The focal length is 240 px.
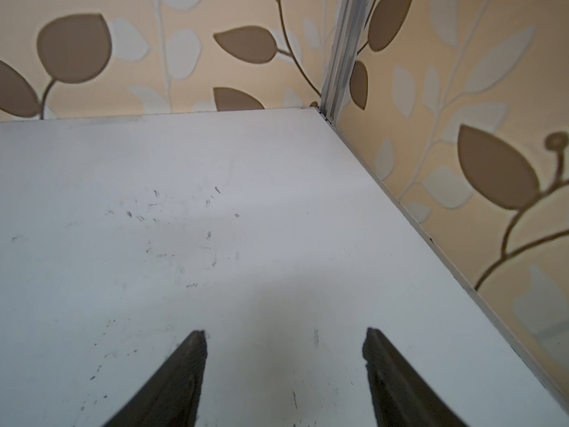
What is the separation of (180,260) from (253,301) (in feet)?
0.274

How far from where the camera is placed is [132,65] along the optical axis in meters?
0.376

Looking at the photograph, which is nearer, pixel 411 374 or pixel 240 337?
pixel 411 374

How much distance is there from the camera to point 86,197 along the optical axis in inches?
10.82

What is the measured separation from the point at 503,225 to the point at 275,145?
31.0 cm

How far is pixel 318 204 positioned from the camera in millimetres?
309

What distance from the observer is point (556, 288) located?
0.235 metres

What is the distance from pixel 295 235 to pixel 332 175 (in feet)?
0.404

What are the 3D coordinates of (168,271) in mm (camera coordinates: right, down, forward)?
(-110, 51, 228)

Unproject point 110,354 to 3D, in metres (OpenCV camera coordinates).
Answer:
(-0.130, 0.098, 0.182)

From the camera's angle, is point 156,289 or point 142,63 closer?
point 156,289

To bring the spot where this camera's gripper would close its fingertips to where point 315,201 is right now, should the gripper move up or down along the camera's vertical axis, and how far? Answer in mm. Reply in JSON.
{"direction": "up", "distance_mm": 63}

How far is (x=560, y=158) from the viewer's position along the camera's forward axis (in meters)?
0.219

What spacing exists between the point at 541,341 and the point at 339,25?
506mm

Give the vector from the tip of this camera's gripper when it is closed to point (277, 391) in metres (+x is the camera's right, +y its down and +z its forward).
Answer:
(-0.005, 0.074, 0.083)

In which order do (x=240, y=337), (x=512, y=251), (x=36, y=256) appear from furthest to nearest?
(x=512, y=251) > (x=36, y=256) > (x=240, y=337)

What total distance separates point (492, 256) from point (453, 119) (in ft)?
0.540

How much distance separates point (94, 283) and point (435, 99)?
17.28 inches

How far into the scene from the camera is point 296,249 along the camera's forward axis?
0.261 metres

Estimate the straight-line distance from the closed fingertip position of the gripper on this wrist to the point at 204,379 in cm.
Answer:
12.1

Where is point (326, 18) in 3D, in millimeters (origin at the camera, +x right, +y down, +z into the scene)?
(75, -325, 418)

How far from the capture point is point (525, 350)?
266 millimetres

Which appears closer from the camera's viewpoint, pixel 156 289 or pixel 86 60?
pixel 156 289

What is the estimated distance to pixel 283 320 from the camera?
0.212 meters

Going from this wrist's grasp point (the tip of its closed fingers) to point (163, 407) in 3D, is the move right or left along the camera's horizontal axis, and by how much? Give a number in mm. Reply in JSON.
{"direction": "left", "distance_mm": 32}

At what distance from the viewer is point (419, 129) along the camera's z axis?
0.353m

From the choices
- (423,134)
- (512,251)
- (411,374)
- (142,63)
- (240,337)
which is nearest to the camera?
(411,374)
